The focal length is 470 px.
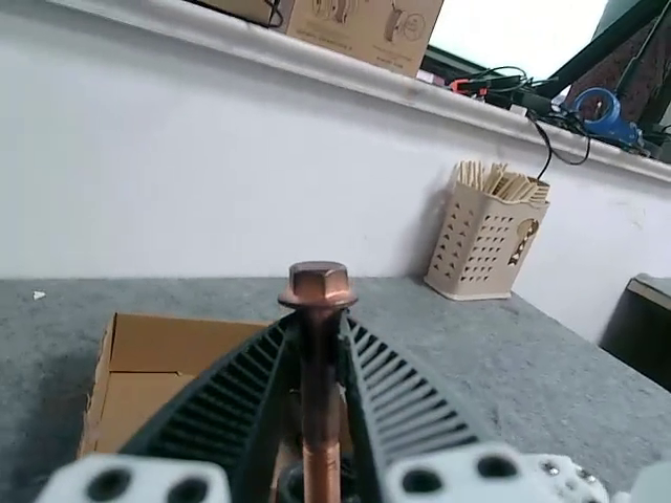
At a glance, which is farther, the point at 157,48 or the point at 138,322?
the point at 157,48

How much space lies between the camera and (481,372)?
0.50m

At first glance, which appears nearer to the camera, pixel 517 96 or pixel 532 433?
pixel 532 433

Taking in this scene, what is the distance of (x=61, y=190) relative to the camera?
416mm

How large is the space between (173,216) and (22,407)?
223 mm

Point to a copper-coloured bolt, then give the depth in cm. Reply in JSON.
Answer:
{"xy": [317, 285], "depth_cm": 12.0}

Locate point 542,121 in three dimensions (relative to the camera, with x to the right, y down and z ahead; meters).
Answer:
(0.302, -0.192, 0.696)

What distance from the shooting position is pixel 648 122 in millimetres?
1037

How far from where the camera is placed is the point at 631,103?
1054mm

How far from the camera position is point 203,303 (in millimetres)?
476

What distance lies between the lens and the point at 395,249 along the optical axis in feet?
2.18

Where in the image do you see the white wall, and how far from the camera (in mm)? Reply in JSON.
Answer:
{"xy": [157, 157], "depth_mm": 446}

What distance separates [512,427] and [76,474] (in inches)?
16.83

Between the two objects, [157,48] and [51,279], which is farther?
[51,279]

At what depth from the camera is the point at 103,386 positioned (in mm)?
314

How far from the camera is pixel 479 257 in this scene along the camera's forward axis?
65.5 cm

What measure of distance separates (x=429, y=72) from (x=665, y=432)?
2.913ft

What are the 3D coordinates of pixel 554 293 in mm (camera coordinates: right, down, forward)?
(423, 81, 921)

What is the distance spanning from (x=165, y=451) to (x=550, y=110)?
0.79 m
